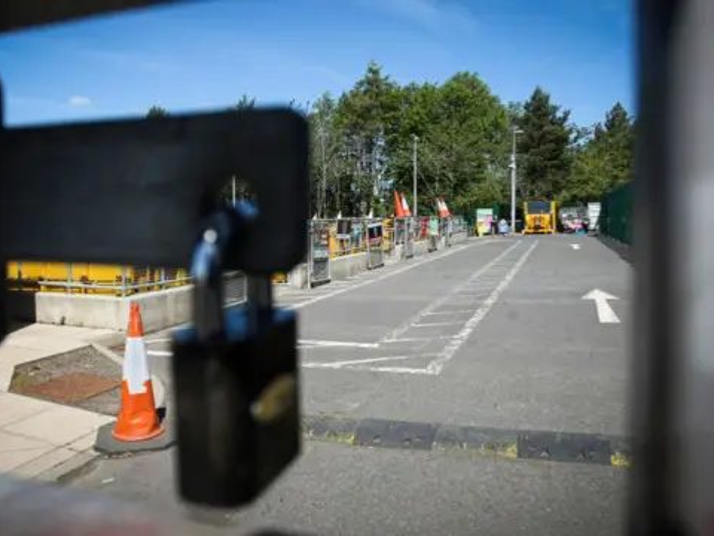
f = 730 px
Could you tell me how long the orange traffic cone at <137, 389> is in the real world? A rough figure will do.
0.7 m.
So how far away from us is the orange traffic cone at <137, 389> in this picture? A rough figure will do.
3.9 m.
